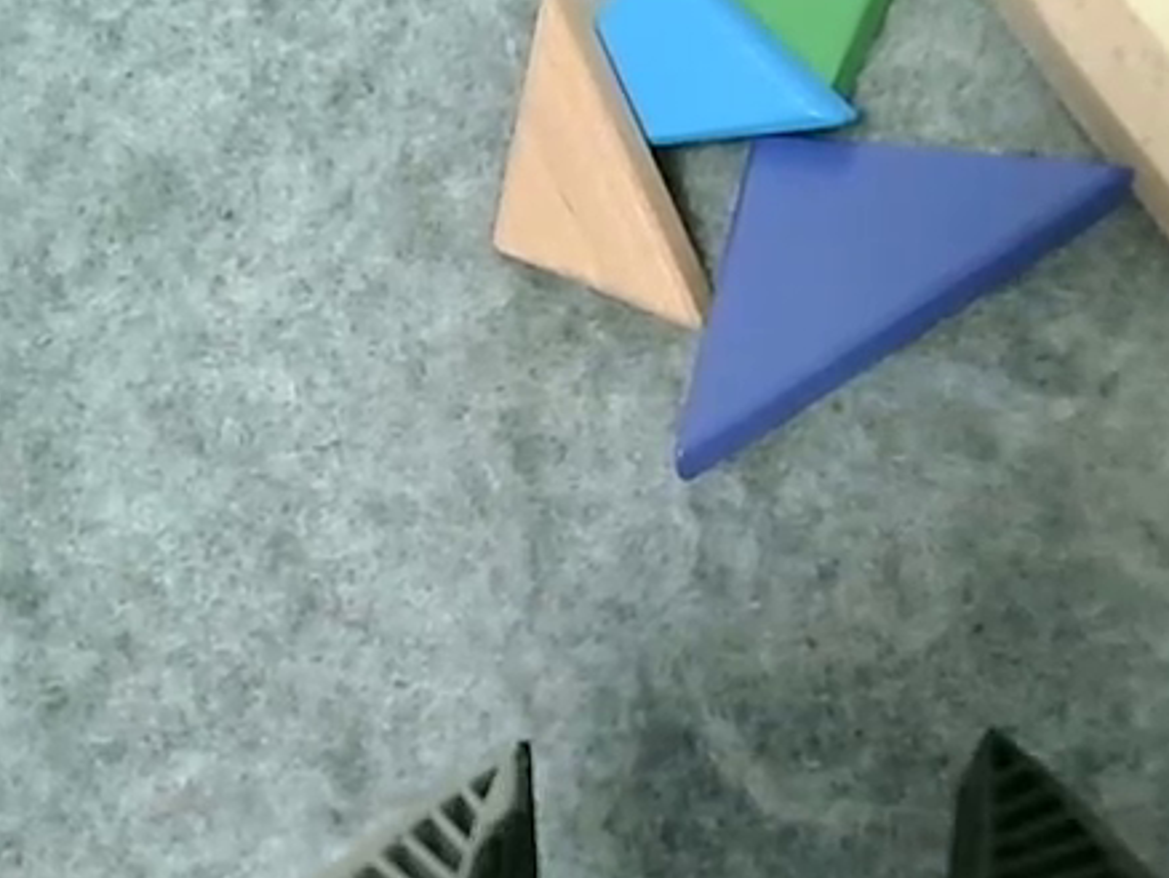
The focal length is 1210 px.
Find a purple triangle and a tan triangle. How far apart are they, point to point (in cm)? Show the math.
Purple triangle: at (863, 238), depth ≈ 14.0 cm
Tan triangle: at (591, 217), depth ≈ 14.5 cm
Difference in the image plane ≈ 3.2 cm
Depth difference = 14.5 − 14.0 = 0.5 cm
Straight-line distance = √(difference in the image plane² + depth difference²) = √(3.2² + 0.5²) = 3.2 cm
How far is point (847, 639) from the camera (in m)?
0.133
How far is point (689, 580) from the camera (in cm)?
13.9
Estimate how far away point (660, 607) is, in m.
0.139
